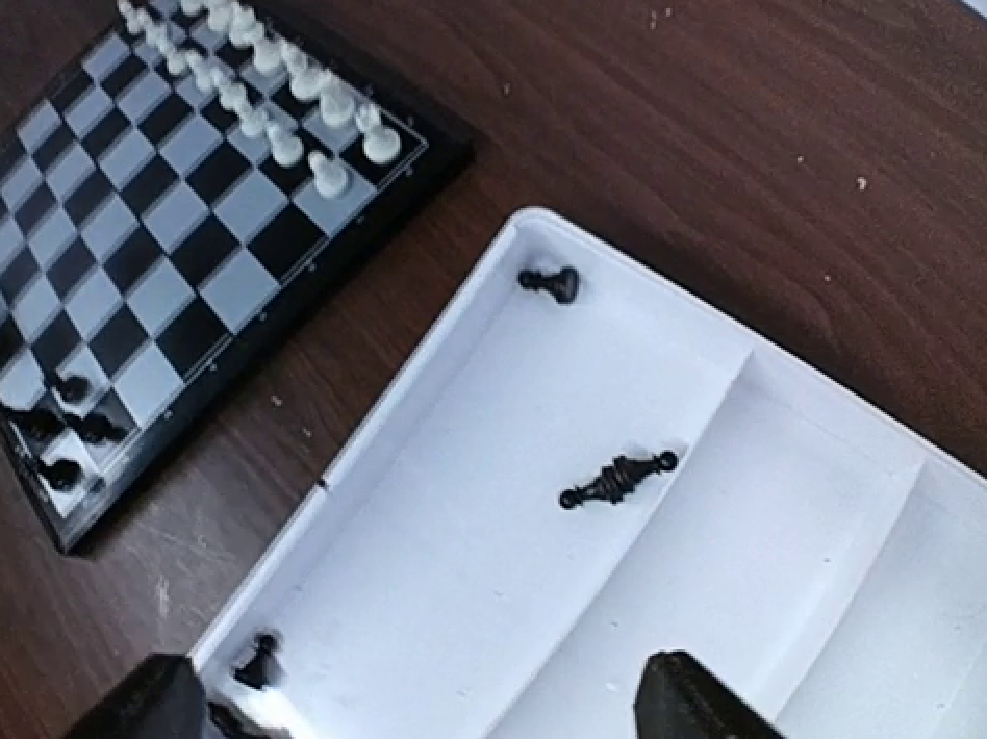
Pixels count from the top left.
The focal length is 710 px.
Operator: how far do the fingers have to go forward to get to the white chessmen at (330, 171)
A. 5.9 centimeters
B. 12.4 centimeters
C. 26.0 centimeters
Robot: C. 26.0 centimeters
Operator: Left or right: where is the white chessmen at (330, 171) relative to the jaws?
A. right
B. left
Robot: B. left
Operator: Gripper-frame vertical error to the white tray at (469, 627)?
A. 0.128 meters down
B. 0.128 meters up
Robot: A. 0.128 meters down
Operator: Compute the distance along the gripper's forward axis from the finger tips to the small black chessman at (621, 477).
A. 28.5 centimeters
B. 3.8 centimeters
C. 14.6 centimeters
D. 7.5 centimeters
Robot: C. 14.6 centimeters
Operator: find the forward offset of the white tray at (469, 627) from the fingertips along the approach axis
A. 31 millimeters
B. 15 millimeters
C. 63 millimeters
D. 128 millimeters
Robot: D. 128 millimeters
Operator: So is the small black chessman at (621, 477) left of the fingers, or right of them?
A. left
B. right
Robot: B. right
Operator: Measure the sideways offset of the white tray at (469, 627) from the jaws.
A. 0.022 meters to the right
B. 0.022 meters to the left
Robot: A. 0.022 meters to the right
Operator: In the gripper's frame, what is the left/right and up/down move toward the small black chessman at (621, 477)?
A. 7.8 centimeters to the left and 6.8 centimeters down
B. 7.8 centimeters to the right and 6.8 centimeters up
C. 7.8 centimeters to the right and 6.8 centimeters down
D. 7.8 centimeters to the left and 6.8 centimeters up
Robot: C. 7.8 centimeters to the right and 6.8 centimeters down
